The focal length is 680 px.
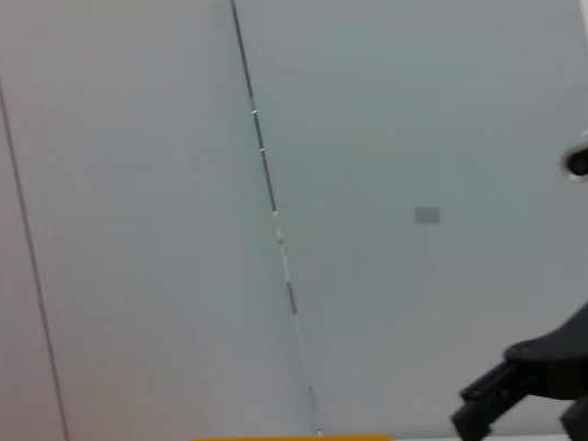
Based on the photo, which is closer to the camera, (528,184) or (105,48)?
(105,48)

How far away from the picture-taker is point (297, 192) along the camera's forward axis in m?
0.875

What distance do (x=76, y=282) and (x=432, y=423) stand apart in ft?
1.520

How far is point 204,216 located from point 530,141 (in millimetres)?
368

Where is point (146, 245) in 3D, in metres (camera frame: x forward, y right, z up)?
(0.652, -0.142, -0.024)

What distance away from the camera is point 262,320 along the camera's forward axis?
2.659ft

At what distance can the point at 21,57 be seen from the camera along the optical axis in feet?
1.845

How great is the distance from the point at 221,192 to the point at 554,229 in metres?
0.371

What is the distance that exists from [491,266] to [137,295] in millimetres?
398

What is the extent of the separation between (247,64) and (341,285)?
0.318 metres

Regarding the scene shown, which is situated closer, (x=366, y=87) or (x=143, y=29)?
(x=143, y=29)

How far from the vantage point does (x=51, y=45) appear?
0.596 meters

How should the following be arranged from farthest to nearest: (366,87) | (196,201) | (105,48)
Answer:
(366,87), (196,201), (105,48)

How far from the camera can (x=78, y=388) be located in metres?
0.545

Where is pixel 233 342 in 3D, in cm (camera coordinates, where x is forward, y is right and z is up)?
(74.7, -6.7, -13.4)

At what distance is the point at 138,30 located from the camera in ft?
2.334

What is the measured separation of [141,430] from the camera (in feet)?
1.963

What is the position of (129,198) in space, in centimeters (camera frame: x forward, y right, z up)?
(64.4, -15.7, 2.1)

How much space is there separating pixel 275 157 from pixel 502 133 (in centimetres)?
28.3

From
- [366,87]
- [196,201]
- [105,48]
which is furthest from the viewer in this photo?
[366,87]

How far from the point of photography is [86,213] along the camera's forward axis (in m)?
0.590

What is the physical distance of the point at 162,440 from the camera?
61.7cm

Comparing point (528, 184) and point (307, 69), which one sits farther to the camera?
point (307, 69)
